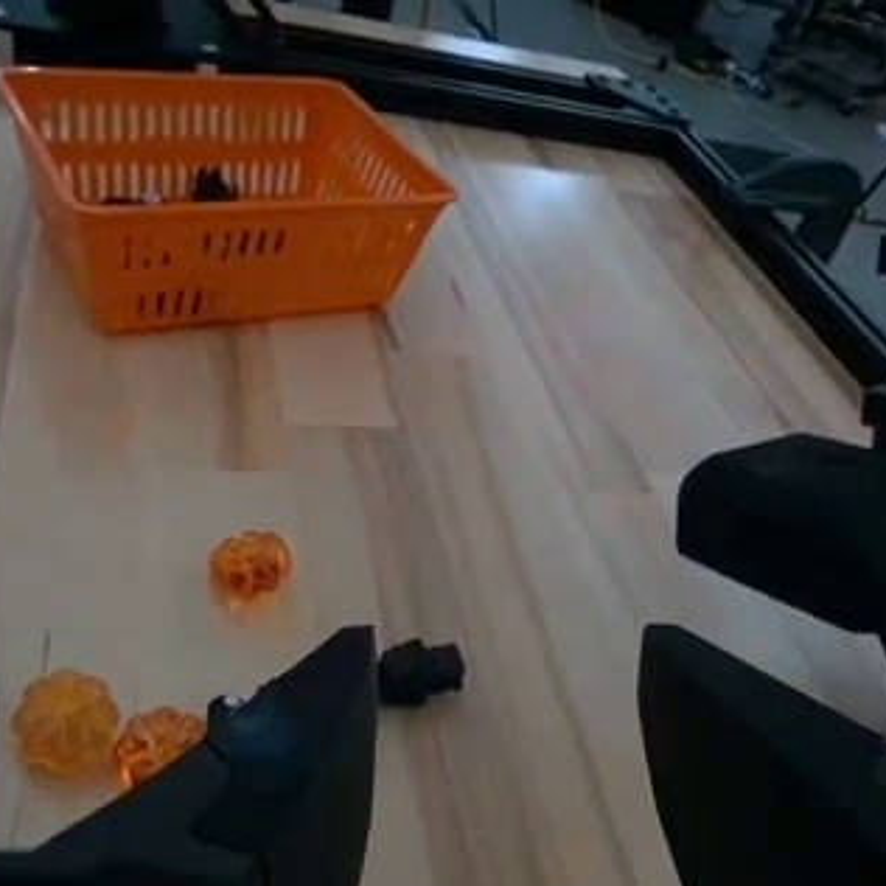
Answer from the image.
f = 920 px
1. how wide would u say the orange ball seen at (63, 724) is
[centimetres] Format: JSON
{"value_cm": 2.3}
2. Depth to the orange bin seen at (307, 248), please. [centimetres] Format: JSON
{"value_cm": 34.6}
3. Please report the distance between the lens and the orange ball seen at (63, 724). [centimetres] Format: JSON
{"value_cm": 20.8}
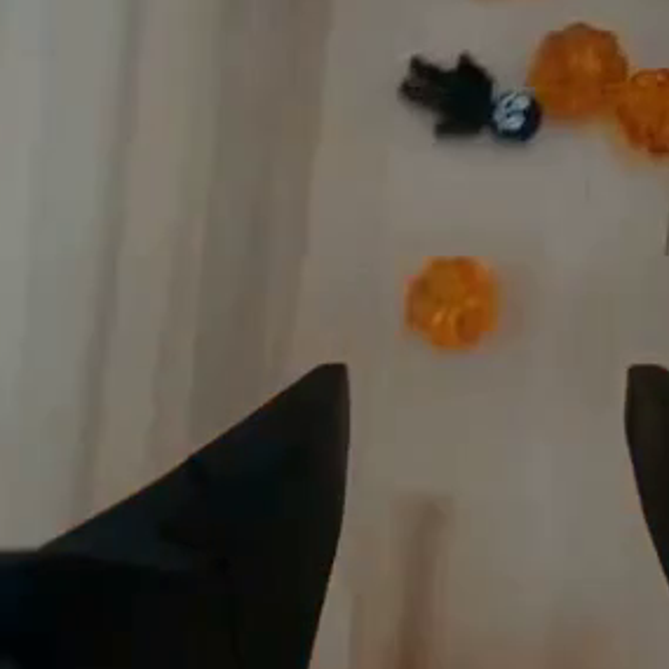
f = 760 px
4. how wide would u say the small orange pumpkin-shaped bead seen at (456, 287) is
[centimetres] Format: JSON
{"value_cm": 2.2}
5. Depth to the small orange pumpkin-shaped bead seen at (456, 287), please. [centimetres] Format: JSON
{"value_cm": 18.2}
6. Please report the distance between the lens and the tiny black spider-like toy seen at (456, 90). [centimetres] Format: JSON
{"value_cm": 18.3}
